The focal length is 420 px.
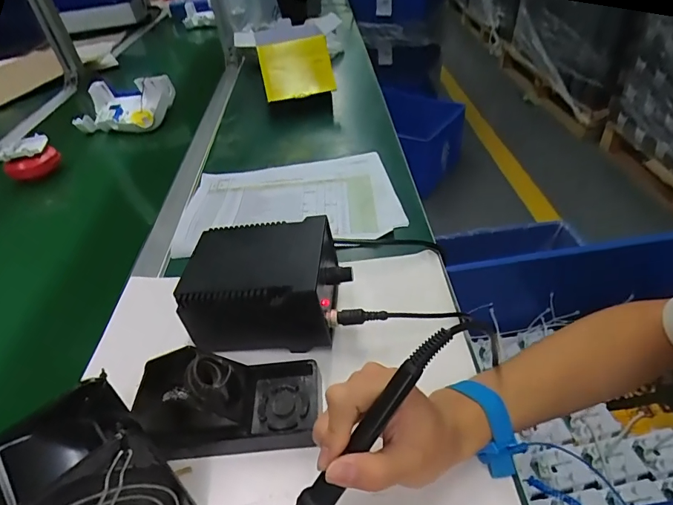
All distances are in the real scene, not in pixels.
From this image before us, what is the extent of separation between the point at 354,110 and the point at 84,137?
0.594 meters

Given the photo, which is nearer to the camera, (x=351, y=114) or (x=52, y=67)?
(x=351, y=114)

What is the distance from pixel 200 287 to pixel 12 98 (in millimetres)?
1058

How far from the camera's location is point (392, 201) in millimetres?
611

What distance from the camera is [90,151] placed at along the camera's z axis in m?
0.945

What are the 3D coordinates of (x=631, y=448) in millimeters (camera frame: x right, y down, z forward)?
(442, 294, 635)

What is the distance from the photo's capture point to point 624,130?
148.9cm

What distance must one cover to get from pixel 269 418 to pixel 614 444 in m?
0.581

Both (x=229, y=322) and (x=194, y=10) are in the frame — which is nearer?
(x=229, y=322)

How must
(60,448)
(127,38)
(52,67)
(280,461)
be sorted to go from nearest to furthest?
(60,448) → (280,461) → (52,67) → (127,38)

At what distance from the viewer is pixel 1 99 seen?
1.062 meters

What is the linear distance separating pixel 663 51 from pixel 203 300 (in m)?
1.479

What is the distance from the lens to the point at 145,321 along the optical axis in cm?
49.5

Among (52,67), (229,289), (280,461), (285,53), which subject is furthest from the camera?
(52,67)

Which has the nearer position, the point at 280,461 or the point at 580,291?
the point at 280,461

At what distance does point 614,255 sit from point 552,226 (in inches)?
16.79

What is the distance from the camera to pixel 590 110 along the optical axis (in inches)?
62.15

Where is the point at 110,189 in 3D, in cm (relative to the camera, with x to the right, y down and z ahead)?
(-54.9, -15.4, 102.8)

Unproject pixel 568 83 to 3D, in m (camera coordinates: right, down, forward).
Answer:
(0.862, -0.627, 1.572)

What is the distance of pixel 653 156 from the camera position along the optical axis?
4.489ft

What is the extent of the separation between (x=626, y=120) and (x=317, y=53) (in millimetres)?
1239

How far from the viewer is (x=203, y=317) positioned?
402mm

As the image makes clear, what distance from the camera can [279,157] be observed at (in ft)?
2.706
